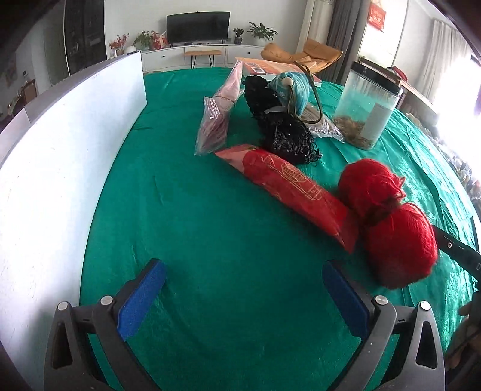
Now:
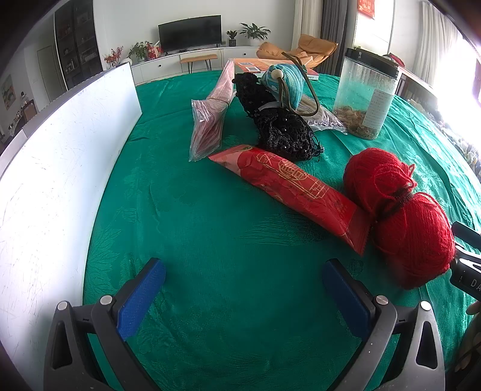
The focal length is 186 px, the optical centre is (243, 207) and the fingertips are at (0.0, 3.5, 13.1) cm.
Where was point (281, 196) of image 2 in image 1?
[281, 196]
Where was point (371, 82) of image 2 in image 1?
[373, 96]
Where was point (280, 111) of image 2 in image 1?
[286, 117]
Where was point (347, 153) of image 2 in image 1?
[342, 161]
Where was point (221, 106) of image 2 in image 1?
[228, 105]
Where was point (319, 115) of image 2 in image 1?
[320, 122]
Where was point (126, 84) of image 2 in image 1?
[134, 74]
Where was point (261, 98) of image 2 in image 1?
[268, 101]
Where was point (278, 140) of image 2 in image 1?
[282, 143]
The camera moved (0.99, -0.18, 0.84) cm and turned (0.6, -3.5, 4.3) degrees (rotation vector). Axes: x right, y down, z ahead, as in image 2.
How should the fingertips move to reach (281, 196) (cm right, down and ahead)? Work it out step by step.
Same point in image 1: (281, 196)
Lens distortion: small
Without the rotation = (281, 196) rotated by (-0.6, 3.5, -4.3) degrees = (292, 195)
Parallax in x = 292 − 281 = 11 px
Pixels from centre = 292 − 243 = 49 px
Depth = (focal length × move right − pixels from centre × move ahead) ÷ parallax = (186 × 0.99 − 49 × 0.84) ÷ 11 = (184.14 − 41.16) ÷ 11 = 142.98 ÷ 11 = 13.0 cm
Right of the camera = (x − centre x) × depth ÷ focal length = (281 − 243) × 13.0 ÷ 186 = 2.7 cm
Down from the camera = (y − centre y) × depth ÷ focal length = (196 − 207) × 13.0 ÷ 186 = -0.8 cm
Offset = (right, down, depth) − fingertips = (2.7, -0.8, 13.0) − (0.0, 3.5, 13.1) = (2.7, -4.3, -0.1) cm
Between the fingers? no
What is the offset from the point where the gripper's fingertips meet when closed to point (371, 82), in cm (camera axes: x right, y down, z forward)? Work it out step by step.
Same point in image 1: (373, 96)
Lens distortion: too large to triangulate
Depth ≈ 14.4 cm
Right of the camera ≈ 15.4 cm
Down from the camera ≈ -15.0 cm
Offset = (right, down, depth) − fingertips = (15.4, -15.0, 14.4) − (0.0, 3.5, 13.1) = (15.4, -18.5, 1.3) cm
Between the fingers? no
